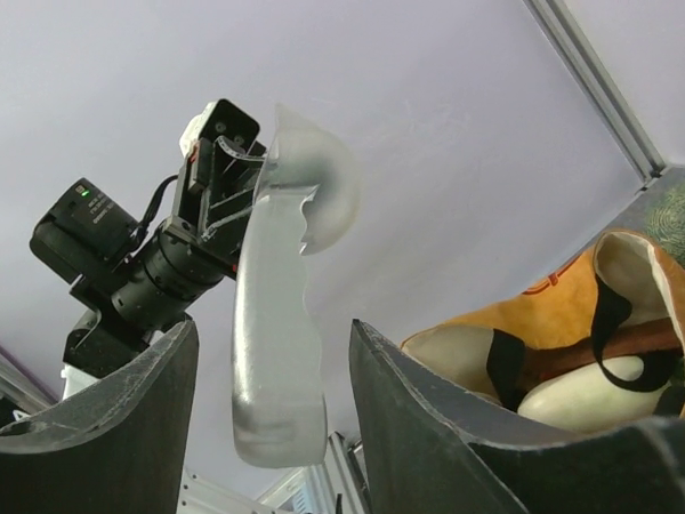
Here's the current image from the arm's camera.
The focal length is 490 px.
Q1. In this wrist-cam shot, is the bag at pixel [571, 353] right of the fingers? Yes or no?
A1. Yes.

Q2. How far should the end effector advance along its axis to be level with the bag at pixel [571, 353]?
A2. Approximately 15.9 cm.

